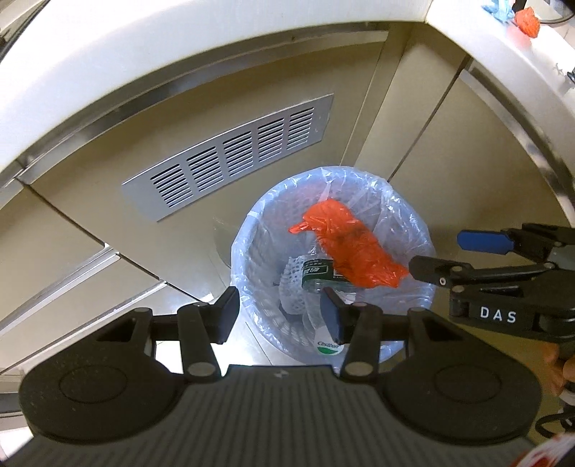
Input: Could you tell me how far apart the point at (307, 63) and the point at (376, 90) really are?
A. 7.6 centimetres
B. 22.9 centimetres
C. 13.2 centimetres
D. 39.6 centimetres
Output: C
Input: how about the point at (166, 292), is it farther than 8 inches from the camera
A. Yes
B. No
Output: A
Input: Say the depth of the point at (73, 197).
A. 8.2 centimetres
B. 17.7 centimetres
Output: B
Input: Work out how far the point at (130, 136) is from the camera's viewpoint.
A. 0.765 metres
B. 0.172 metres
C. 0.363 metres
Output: B
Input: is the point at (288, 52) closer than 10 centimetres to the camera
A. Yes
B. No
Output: B
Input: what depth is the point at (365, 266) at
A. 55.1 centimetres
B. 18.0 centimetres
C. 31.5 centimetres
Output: C
